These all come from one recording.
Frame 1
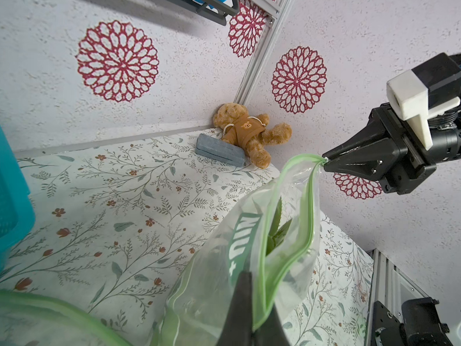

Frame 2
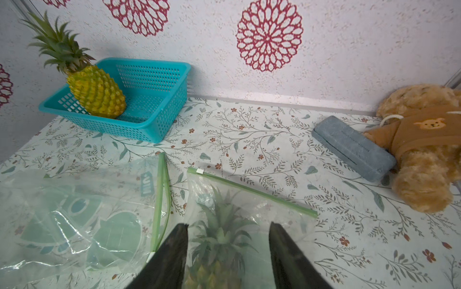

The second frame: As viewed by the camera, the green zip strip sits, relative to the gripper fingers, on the right.
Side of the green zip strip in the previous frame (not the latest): left.
